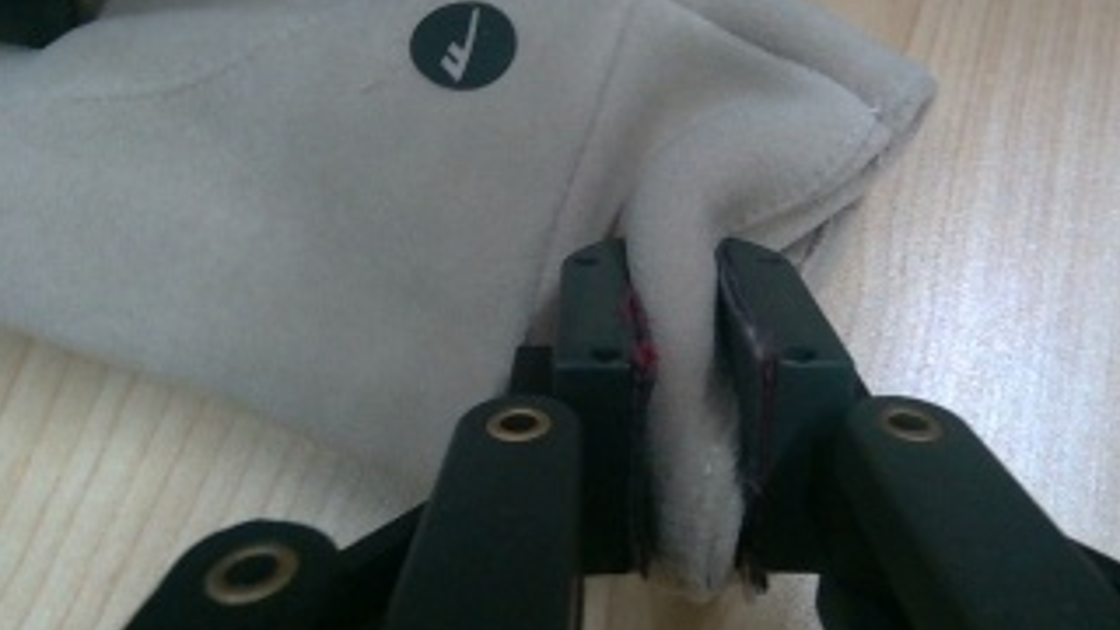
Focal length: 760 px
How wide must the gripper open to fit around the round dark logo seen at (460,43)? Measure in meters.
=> 0.019 m
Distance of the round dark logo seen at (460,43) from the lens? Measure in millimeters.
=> 129 mm
